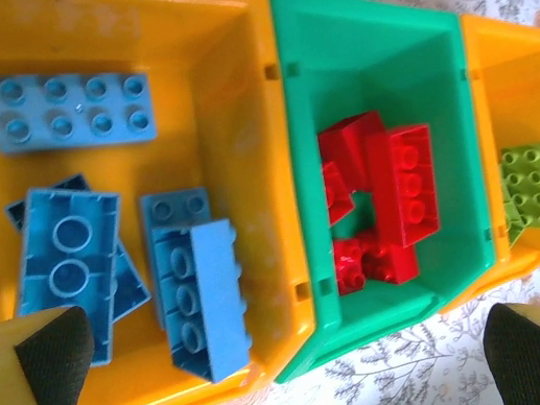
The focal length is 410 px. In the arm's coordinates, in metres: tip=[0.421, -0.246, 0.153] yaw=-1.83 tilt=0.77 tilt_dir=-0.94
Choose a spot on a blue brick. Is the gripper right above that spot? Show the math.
Blue brick: at (133, 294)
Spot straight below the gripper: (170, 280)
Gap right in the image ≈ -0.014 m
Gap up in the image ≈ -0.007 m
Image right, in the arm's axes = (cos(yaw), sin(yaw)) = (cos(-1.83), sin(-1.83)) = (-0.256, -0.967)
Image up, in the arm's axes = (-sin(yaw), cos(yaw)) = (0.967, -0.256)
Move = gap right × image right + gap up × image up = -0.014 × (-0.256, -0.967) + (-0.007) × (0.967, -0.256) = (-0.003, 0.015) m
Target = tip + move = (0.421, -0.246) + (-0.003, 0.015) = (0.418, -0.231) m
Distance to move = √((-0.003)² + 0.015²) = 0.015 m
Lined up (within 0.02 m)? 0.015 < 0.02, so yes
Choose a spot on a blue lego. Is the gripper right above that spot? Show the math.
Blue lego: at (56, 112)
Spot straight below the gripper: (170, 280)
Gap right in the image ≈ -0.047 m
Gap up in the image ≈ 0.072 m
Image right, in the arm's axes = (cos(yaw), sin(yaw)) = (cos(-1.83), sin(-1.83)) = (-0.256, -0.967)
Image up, in the arm's axes = (-sin(yaw), cos(yaw)) = (0.967, -0.256)
Move = gap right × image right + gap up × image up = -0.047 × (-0.256, -0.967) + 0.072 × (0.967, -0.256) = (0.082, 0.027) m
Target = tip + move = (0.421, -0.246) + (0.082, 0.027) = (0.503, -0.219) m
Distance to move = √(0.082² + 0.027²) = 0.086 m
Lined up (within 0.02 m)? 0.086 ≥ 0.02, so no
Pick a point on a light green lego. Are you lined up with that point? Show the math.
Light green lego: at (527, 165)
Spot straight below the gripper: (170, 280)
Gap right in the image ≈ 0.252 m
Gap up in the image ≈ 0.063 m
Image right, in the arm's axes = (cos(yaw), sin(yaw)) = (cos(-1.83), sin(-1.83)) = (-0.256, -0.967)
Image up, in the arm's axes = (-sin(yaw), cos(yaw)) = (0.967, -0.256)
Move = gap right × image right + gap up × image up = 0.252 × (-0.256, -0.967) + 0.063 × (0.967, -0.256) = (-0.004, -0.260) m
Target = tip + move = (0.421, -0.246) + (-0.004, -0.260) = (0.417, -0.506) m
Distance to move = √((-0.004)² + (-0.260)²) = 0.260 m
Lined up (within 0.02 m)? 0.260 ≥ 0.02, so no
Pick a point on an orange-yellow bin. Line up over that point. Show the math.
Orange-yellow bin: at (520, 71)
Spot straight below the gripper: (170, 280)
Gap right in the image ≈ 0.253 m
Gap up in the image ≈ 0.134 m
Image right, in the arm's axes = (cos(yaw), sin(yaw)) = (cos(-1.83), sin(-1.83)) = (-0.256, -0.967)
Image up, in the arm's axes = (-sin(yaw), cos(yaw)) = (0.967, -0.256)
Move = gap right × image right + gap up × image up = 0.253 × (-0.256, -0.967) + 0.134 × (0.967, -0.256) = (0.065, -0.279) m
Target = tip + move = (0.421, -0.246) + (0.065, -0.279) = (0.486, -0.525) m
Distance to move = √(0.065² + (-0.279)²) = 0.286 m
Lined up before moving (within 0.02 m)? 0.286 ≥ 0.02, so no
